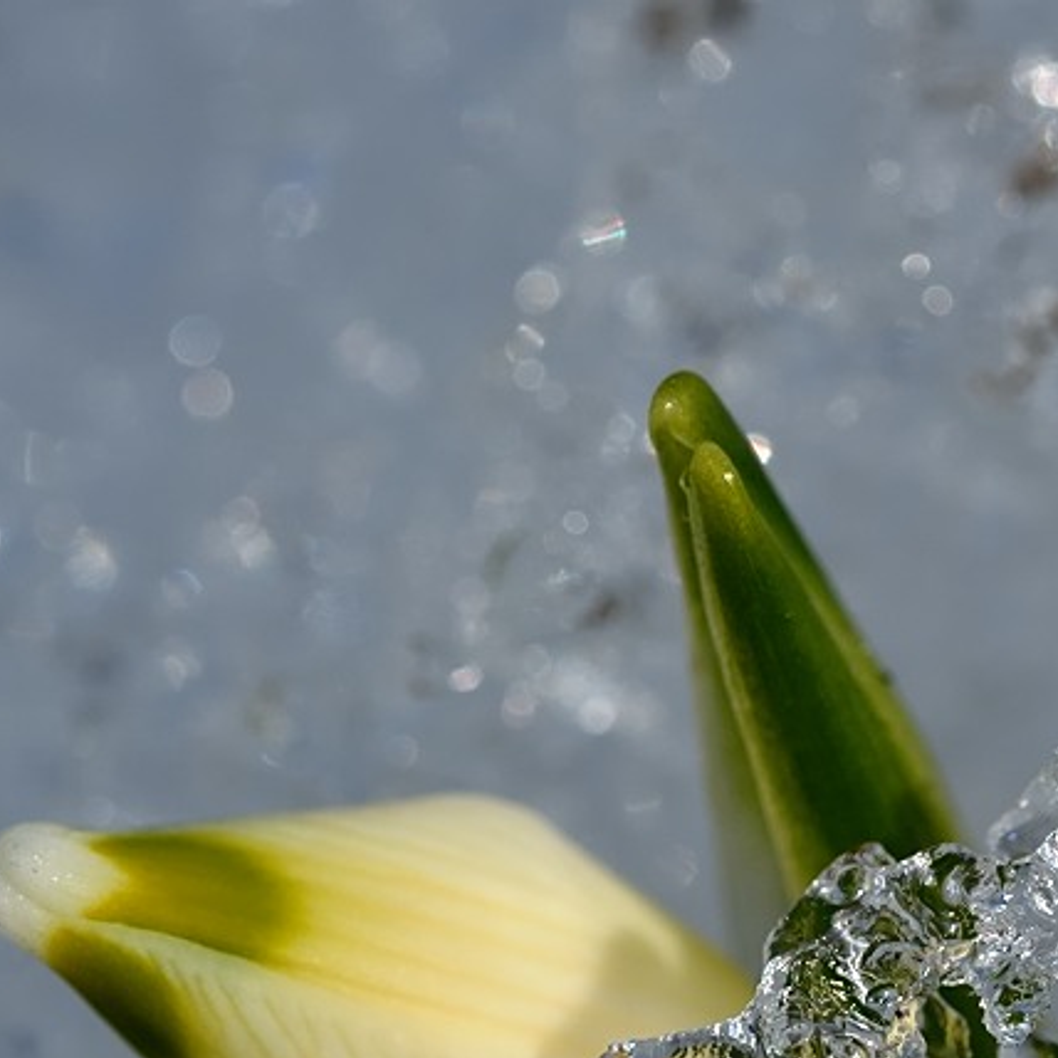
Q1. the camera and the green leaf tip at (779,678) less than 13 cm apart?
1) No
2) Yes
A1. 2

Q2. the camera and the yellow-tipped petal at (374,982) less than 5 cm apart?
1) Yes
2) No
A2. 2

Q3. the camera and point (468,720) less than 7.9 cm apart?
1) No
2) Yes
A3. 1

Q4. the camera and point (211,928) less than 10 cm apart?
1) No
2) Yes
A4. 2

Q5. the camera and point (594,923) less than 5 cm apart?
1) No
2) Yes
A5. 1

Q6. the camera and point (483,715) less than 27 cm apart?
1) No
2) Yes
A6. 2

